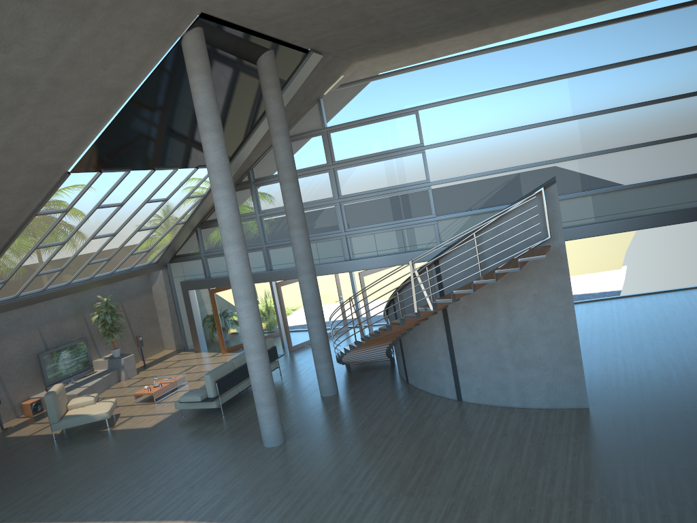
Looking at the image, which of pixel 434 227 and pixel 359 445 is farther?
pixel 434 227

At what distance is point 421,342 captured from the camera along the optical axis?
11277mm

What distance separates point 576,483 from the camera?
288 inches

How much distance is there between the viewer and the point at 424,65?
14515 mm

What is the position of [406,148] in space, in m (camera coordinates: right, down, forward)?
(1.43, -2.81, 14.98)

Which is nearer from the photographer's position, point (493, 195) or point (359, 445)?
point (359, 445)

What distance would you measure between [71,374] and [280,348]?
563cm

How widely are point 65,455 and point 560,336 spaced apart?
30.9 ft

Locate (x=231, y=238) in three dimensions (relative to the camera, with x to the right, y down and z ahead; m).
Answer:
(-1.91, -0.37, 9.82)

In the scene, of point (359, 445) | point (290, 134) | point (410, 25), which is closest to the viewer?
point (359, 445)

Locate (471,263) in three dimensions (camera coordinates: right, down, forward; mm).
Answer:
(2024, 28, 9944)

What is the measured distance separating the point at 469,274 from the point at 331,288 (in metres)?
8.21

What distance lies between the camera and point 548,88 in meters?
14.0

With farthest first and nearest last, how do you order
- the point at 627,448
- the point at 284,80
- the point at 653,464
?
the point at 284,80
the point at 627,448
the point at 653,464

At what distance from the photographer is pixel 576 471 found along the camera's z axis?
7590mm

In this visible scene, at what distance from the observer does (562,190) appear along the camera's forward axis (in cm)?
1423

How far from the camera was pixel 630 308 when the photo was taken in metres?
14.7

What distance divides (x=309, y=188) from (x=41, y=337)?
26.6 feet

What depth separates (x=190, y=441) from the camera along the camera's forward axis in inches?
439

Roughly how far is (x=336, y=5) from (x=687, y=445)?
8494 mm

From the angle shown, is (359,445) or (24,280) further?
(24,280)

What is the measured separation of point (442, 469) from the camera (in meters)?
8.29

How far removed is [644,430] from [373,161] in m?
9.18
